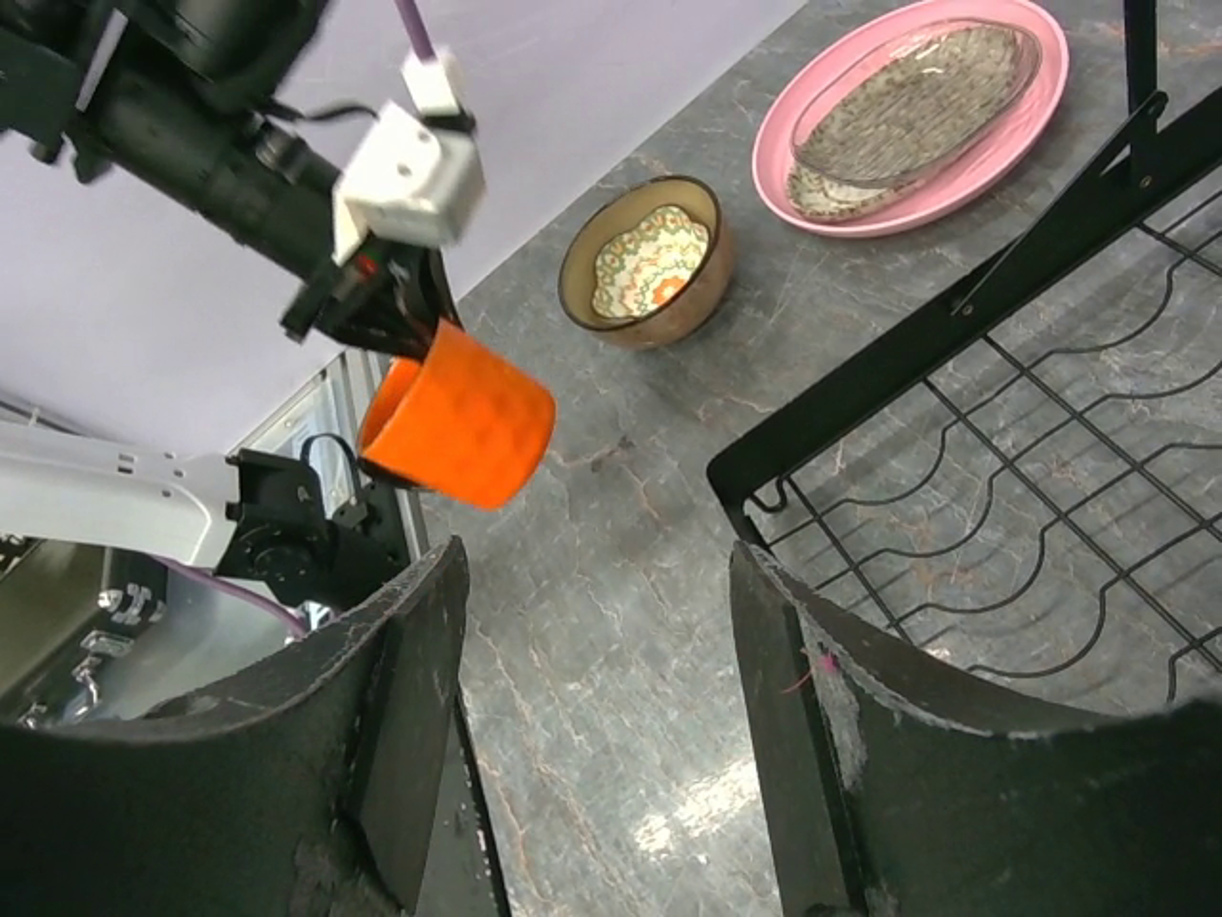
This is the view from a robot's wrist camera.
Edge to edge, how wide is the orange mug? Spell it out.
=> eight centimetres
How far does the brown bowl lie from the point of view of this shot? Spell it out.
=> forty-nine centimetres
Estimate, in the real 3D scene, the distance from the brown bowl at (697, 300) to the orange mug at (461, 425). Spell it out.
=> nineteen centimetres
